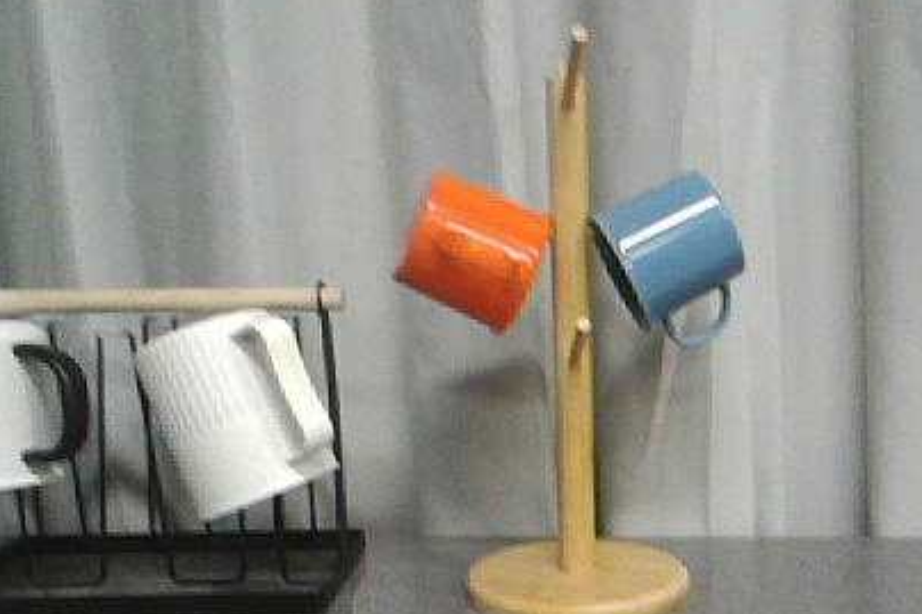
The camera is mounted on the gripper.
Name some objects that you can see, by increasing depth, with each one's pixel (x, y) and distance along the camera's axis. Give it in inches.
white mug: [238, 414]; 23.5 in
orange mug: [468, 247]; 24.0 in
blue mug: [662, 247]; 24.0 in

